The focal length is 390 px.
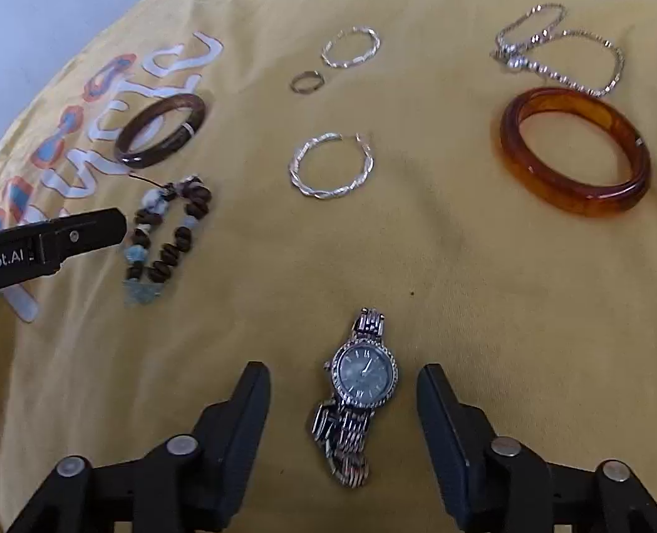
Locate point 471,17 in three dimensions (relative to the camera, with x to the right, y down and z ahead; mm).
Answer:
(92, -165, 203)

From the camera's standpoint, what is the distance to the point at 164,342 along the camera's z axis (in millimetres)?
153

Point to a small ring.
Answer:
(307,81)

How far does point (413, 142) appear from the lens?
167 millimetres

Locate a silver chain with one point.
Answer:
[559,47]

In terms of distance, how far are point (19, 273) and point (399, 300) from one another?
13.7cm

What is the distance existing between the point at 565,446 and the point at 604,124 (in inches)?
5.72

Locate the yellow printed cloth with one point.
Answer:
(460, 286)

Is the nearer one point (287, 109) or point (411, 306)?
point (411, 306)

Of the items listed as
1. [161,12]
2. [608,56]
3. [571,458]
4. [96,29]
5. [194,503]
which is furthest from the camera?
[96,29]

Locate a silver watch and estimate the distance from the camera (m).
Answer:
(362, 378), 0.123 m

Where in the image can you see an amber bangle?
[575, 153]

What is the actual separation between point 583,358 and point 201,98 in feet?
0.90

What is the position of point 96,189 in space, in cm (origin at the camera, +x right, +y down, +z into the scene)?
(-16.3, -5.4, 23.2)

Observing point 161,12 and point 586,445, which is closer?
point 586,445

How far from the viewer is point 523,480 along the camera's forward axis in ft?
0.20

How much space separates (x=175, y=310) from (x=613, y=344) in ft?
0.56

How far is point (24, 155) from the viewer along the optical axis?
1.194 ft

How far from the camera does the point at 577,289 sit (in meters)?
0.11

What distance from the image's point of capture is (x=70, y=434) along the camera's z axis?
144mm

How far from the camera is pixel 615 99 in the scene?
14.3 centimetres

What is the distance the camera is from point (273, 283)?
0.15 m
